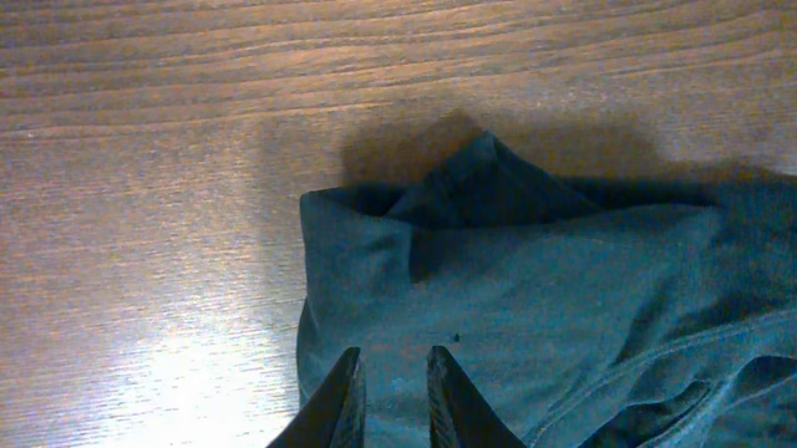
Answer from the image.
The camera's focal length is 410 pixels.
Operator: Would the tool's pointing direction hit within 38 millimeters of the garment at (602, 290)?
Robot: no
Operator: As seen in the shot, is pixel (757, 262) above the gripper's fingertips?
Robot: yes
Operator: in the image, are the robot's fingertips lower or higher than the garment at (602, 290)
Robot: lower
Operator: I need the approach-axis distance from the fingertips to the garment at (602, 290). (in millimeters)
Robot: 38 millimeters
